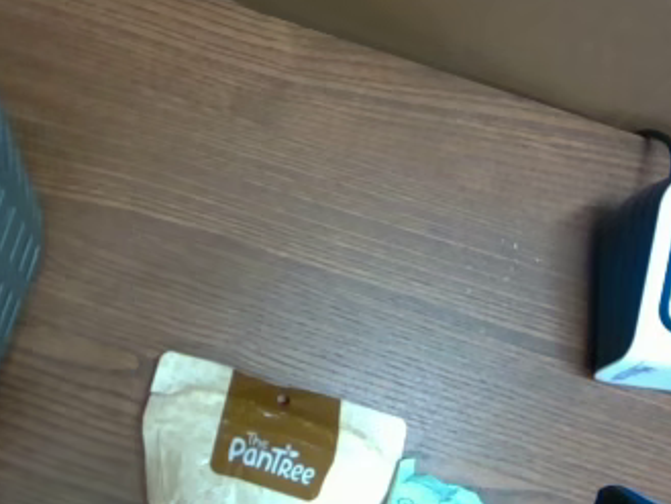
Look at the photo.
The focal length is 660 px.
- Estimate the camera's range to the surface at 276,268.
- Looks like 16.8in.
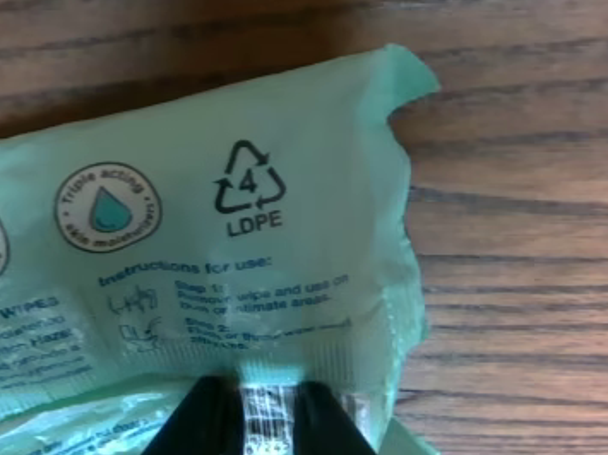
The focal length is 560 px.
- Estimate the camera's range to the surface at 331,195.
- Looks like 2.9in.
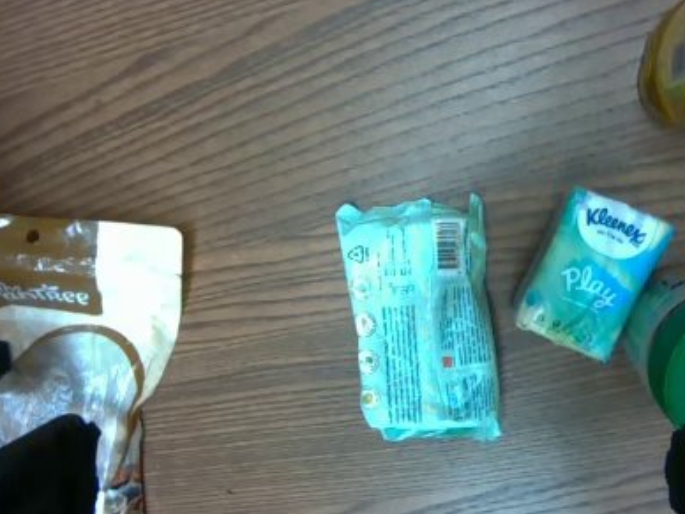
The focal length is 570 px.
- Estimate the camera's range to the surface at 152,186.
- Looks like 13.6in.
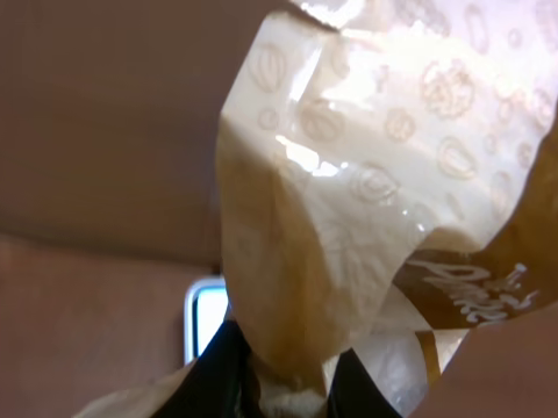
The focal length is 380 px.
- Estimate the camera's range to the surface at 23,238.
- Looks like 18.7in.
